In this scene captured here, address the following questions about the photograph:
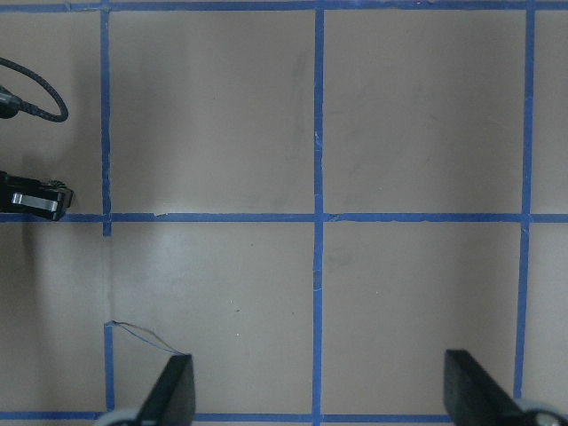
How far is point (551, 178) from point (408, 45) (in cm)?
22.4

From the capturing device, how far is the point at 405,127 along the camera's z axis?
46.9 centimetres

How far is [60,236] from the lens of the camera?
48.0 cm

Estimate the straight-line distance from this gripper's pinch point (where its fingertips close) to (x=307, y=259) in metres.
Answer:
0.320

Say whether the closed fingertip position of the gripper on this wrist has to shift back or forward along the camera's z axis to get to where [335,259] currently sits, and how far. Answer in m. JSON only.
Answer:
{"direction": "forward", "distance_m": 0.319}

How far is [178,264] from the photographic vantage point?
481mm

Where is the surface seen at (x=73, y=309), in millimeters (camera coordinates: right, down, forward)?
(-250, 113, 485)

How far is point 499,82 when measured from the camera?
1.527 feet

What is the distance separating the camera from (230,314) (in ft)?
1.589

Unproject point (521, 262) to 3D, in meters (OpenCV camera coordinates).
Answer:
(0.273, 0.057, 0.478)

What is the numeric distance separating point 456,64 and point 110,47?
0.391m

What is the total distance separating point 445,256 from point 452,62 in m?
0.220

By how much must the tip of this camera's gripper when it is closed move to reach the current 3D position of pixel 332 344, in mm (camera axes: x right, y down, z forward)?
(43, 97, 325)

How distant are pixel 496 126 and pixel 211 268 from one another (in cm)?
36.5

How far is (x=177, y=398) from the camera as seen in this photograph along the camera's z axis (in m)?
0.124

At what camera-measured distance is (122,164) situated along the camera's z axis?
474mm

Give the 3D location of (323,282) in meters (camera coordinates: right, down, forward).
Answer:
(0.044, 0.081, 0.481)

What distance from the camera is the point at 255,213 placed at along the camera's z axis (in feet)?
1.564

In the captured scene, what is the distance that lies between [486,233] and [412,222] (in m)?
0.087

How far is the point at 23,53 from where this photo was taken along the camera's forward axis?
46.7cm

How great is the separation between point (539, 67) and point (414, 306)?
306 millimetres

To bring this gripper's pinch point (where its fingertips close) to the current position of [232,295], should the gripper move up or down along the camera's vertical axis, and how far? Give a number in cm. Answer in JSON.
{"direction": "down", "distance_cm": 3.9}
